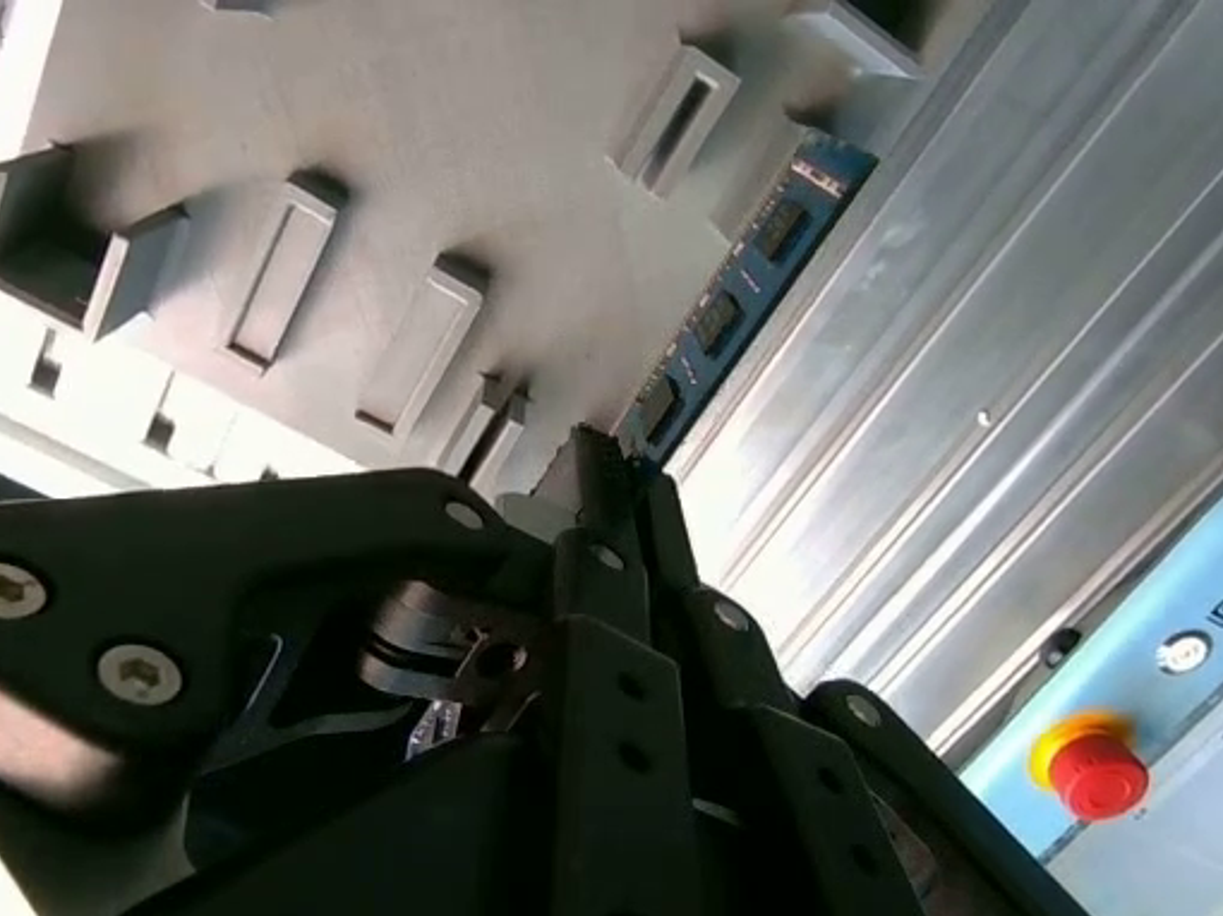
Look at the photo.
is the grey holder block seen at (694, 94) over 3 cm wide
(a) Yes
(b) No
b
